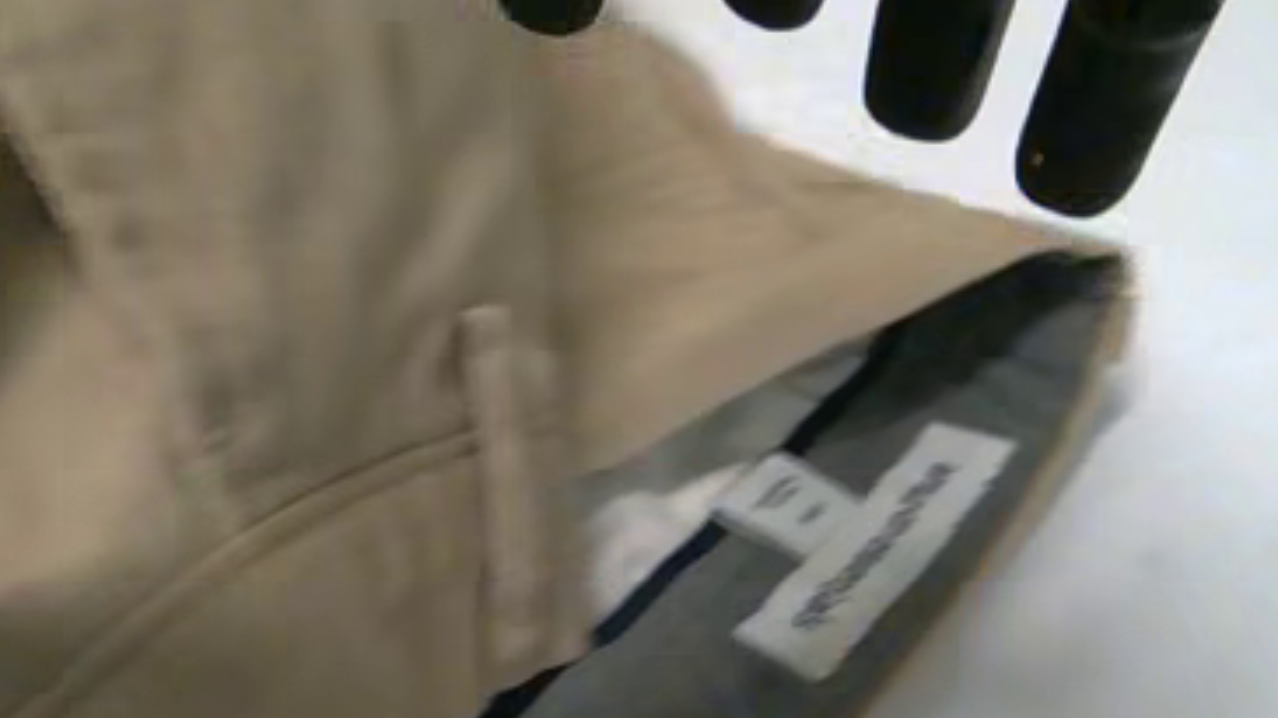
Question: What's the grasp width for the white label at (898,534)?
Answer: ~1.6 centimeters

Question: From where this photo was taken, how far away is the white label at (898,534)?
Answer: ~24.3 centimeters

